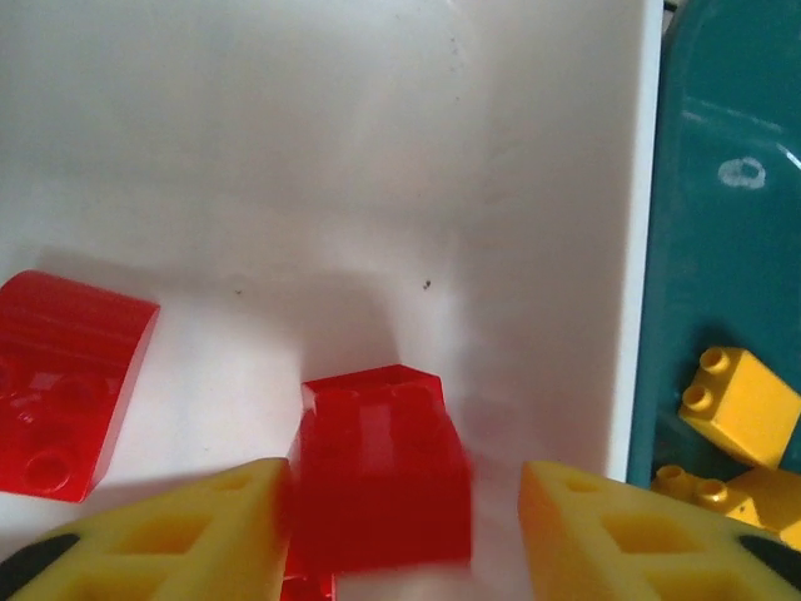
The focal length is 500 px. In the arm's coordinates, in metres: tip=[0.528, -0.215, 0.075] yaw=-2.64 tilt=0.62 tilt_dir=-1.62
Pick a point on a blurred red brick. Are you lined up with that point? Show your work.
Blurred red brick: at (381, 463)
Going straight down, the gripper lands at: (375, 459)
Offset right in the image ≈ 0.002 m
Offset up in the image ≈ -0.001 m
Image right, in the arm's axes = (cos(yaw), sin(yaw)) = (cos(-2.64), sin(-2.64)) = (-0.877, -0.481)
Image up, in the arm's axes = (-sin(yaw), cos(yaw)) = (0.481, -0.877)
Move = offset right × image right + offset up × image up = 0.002 × (-0.877, -0.481) + (-0.001) × (0.481, -0.877) = (-0.002, 0.000) m
Target = tip + move = (0.528, -0.215) + (-0.002, 0.000) = (0.526, -0.215) m
Distance to move = √((-0.002)² + 0.000²) = 0.002 m
Lined up (within 0.02 m)? 0.002 < 0.02, so yes
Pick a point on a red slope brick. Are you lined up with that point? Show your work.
Red slope brick: at (69, 377)
Going straight down, the gripper lands at: (375, 459)
Offset right in the image ≈ -0.066 m
Offset up in the image ≈ 0.018 m
Image right, in the arm's axes = (cos(yaw), sin(yaw)) = (cos(-2.64), sin(-2.64)) = (-0.877, -0.481)
Image up, in the arm's axes = (-sin(yaw), cos(yaw)) = (0.481, -0.877)
Move = offset right × image right + offset up × image up = -0.066 × (-0.877, -0.481) + 0.018 × (0.481, -0.877) = (0.067, 0.016) m
Target = tip + move = (0.528, -0.215) + (0.067, 0.016) = (0.595, -0.199) m
Distance to move = √(0.067² + 0.016²) = 0.069 m
Lined up (within 0.02 m)? 0.069 ≥ 0.02, so no
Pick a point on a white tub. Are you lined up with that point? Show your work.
White tub: at (377, 152)
Going straight down, the gripper lands at: (375, 459)
Offset right in the image ≈ 0.012 m
Offset up in the image ≈ 0.085 m
Image right, in the arm's axes = (cos(yaw), sin(yaw)) = (cos(-2.64), sin(-2.64)) = (-0.877, -0.481)
Image up, in the arm's axes = (-sin(yaw), cos(yaw)) = (0.481, -0.877)
Move = offset right × image right + offset up × image up = 0.012 × (-0.877, -0.481) + 0.085 × (0.481, -0.877) = (0.030, -0.080) m
Target = tip + move = (0.528, -0.215) + (0.030, -0.080) = (0.558, -0.295) m
Distance to move = √(0.030² + (-0.080)²) = 0.085 m
Lined up (within 0.02 m)? 0.085 ≥ 0.02, so no
